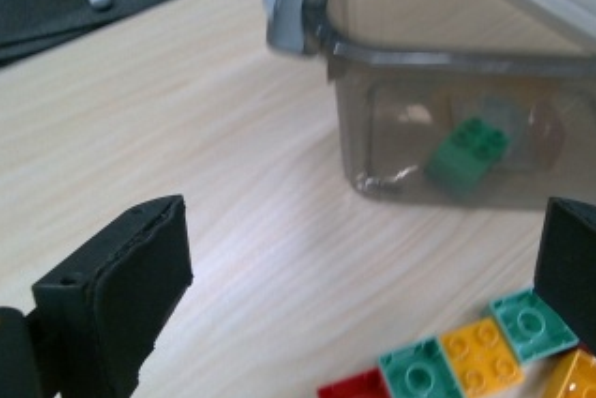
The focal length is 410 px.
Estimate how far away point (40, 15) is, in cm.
141.7
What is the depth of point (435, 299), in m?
0.231
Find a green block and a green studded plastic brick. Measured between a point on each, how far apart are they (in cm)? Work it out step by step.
Green block: at (471, 151), depth ~ 20.4 cm
Green studded plastic brick: at (426, 393), depth ~ 18.6 cm
Difference in the image plane ~ 11.6 cm
Depth difference = 20.4 - 18.6 = 1.8 cm
Total distance = sqrt(difference in the image plane**2 + depth difference**2) = sqrt(11.6**2 + 1.8**2) = 11.7 cm
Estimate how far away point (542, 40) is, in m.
0.347
